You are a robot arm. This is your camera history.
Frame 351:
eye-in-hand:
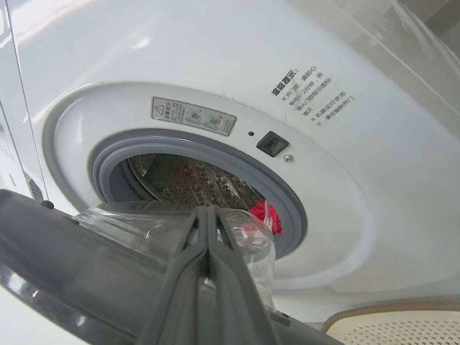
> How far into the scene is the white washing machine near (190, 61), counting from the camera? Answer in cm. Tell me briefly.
Around 16.3 cm.
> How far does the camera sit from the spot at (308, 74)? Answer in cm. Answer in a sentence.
The spot at (308, 74) sits about 15.6 cm away.
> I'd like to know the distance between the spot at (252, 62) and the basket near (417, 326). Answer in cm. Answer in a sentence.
They're about 48.1 cm apart.
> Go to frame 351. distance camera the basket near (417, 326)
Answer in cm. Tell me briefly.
About 39.8 cm.
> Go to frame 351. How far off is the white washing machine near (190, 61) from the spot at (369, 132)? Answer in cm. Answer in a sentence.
My estimate is 13.3 cm.
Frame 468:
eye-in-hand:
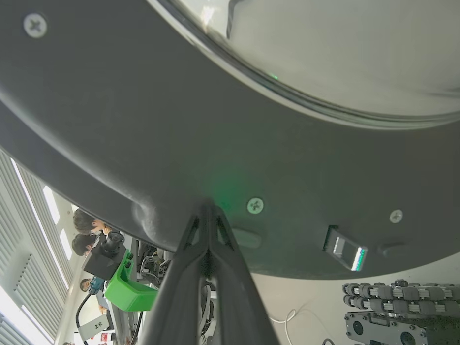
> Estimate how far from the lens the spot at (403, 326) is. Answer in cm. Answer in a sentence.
The depth is 32.9 cm.
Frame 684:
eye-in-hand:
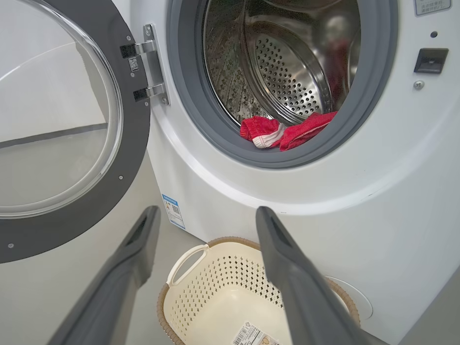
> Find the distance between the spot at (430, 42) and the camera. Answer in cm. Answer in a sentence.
It's roughly 23.1 cm from the lens.
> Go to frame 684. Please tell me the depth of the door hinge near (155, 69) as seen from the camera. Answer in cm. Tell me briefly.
Roughly 44.2 cm from the viewpoint.
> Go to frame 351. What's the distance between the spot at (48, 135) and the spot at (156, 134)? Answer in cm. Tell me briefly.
Somewhere around 14.6 cm.
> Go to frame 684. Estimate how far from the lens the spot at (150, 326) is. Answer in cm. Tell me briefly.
Approximately 46.8 cm.
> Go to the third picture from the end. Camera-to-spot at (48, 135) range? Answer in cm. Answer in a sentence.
It's about 27.2 cm away.
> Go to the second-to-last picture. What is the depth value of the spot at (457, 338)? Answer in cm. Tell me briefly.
Close to 30.6 cm.
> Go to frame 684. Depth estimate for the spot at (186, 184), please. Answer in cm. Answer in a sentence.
Its depth is about 55.2 cm.
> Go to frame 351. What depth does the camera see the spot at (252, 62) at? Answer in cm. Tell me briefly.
Somewhere near 15.6 cm.
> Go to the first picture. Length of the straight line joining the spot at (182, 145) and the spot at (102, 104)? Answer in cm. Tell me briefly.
About 9.0 cm.
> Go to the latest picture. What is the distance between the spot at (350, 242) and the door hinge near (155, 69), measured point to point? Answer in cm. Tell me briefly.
About 43.4 cm.
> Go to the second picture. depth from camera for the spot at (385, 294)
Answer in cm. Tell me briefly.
35.5 cm, roughly.
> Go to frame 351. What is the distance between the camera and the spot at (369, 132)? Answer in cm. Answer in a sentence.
That's 18.0 cm.
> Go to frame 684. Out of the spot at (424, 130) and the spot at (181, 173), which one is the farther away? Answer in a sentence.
The more distant is the spot at (181, 173).
